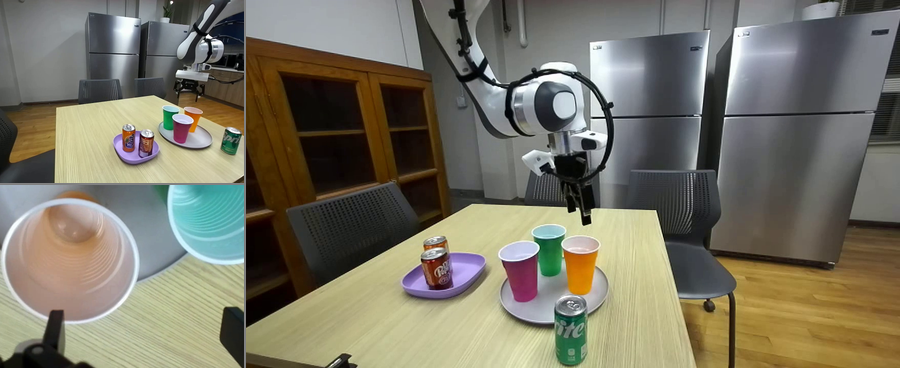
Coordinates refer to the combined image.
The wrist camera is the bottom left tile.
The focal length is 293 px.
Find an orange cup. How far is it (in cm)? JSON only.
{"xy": [71, 267], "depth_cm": 26.8}
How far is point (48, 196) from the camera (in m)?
0.292
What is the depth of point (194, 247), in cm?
19.8
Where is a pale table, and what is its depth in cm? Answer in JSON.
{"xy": [157, 338], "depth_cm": 38.0}
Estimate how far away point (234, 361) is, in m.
0.399
